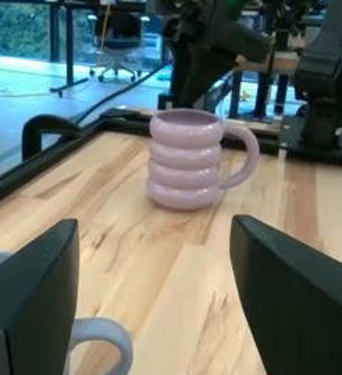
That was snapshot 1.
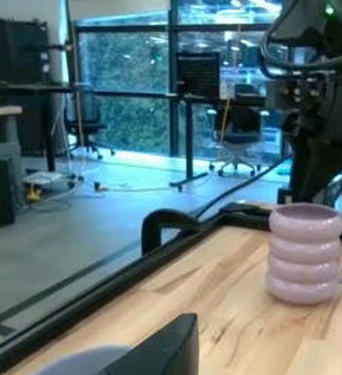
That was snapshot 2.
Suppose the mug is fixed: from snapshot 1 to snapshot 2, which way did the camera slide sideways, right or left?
left
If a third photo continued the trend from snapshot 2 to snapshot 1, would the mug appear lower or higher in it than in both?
higher
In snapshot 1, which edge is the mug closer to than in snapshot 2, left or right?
left
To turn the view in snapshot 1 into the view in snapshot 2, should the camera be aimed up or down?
up
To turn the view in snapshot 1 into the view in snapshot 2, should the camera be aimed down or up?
up
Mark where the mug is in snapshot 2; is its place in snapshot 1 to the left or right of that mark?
left
